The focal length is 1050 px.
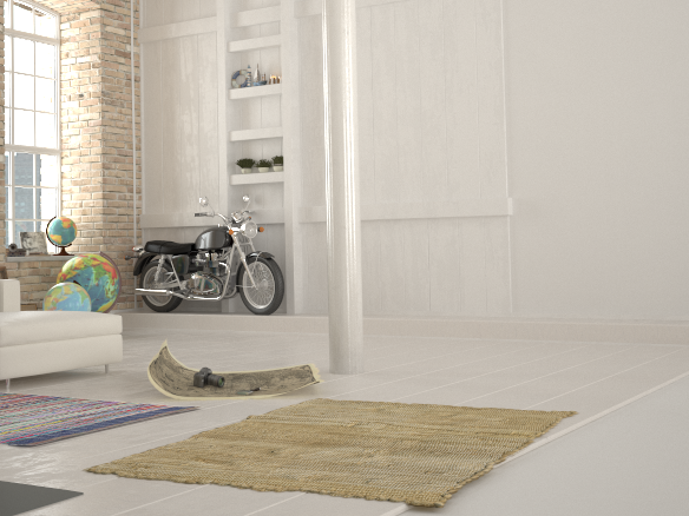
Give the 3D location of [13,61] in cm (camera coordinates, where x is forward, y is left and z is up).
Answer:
(1162, 374, 222)

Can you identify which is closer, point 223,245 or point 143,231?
point 223,245

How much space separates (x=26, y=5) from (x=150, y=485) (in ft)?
30.3

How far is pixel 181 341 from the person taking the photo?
33.4 ft

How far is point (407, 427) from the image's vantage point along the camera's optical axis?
5042mm

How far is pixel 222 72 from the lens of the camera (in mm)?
11688

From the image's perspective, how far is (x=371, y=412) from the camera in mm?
5538

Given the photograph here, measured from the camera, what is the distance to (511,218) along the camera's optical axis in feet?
33.5

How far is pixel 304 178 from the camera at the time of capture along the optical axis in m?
11.4

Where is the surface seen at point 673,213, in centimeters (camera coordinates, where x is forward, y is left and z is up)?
(946, -290, 40)

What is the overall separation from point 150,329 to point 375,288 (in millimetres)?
2648

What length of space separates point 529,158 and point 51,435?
6274mm

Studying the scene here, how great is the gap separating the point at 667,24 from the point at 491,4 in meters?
1.70

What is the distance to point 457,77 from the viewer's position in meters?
10.4

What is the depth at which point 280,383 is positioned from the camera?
668cm

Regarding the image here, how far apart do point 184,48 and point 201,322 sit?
3.26 metres

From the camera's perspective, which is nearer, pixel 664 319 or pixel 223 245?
pixel 664 319

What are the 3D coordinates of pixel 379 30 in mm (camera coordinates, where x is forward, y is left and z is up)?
(10862, -361, 2377)

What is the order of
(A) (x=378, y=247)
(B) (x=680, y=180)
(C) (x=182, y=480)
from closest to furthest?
(C) (x=182, y=480) < (B) (x=680, y=180) < (A) (x=378, y=247)

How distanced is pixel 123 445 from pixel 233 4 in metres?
8.02

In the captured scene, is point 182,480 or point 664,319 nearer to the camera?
point 182,480

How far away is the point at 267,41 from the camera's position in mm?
11419

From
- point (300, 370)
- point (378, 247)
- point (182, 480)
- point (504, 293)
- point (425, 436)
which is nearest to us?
point (182, 480)
